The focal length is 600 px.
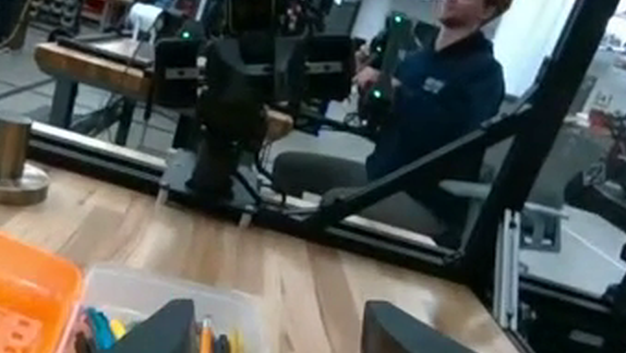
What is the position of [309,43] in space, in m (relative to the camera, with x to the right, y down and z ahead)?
(-0.006, -0.129, 0.603)

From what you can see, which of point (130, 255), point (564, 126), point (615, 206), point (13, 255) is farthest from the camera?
point (615, 206)

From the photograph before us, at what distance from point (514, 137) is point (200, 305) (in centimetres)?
49.2

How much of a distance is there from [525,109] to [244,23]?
374 mm

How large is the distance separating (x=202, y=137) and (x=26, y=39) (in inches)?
174.11

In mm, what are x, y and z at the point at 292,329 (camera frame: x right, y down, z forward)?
(-19, 139, 534)

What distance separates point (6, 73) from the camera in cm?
426.1

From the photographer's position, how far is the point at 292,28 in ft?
2.108

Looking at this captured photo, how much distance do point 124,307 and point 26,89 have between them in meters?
4.028

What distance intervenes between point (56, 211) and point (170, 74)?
0.191m

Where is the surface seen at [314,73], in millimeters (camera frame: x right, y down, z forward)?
(-1, -101, 611)

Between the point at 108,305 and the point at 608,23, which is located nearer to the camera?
the point at 108,305

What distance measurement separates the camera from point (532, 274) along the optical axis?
85.7 centimetres

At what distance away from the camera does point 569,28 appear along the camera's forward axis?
76.0 centimetres

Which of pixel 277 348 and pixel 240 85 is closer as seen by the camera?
pixel 277 348

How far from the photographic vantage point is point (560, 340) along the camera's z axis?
0.846 meters

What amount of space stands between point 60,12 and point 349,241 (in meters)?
4.203

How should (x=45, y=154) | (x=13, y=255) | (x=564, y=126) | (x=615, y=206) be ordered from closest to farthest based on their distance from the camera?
(x=13, y=255) → (x=45, y=154) → (x=564, y=126) → (x=615, y=206)

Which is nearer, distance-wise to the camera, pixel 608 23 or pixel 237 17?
pixel 237 17

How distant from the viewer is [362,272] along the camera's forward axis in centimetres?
73.7

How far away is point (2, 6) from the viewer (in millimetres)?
4303

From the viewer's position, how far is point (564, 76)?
2.515 feet

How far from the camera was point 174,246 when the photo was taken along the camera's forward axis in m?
0.618
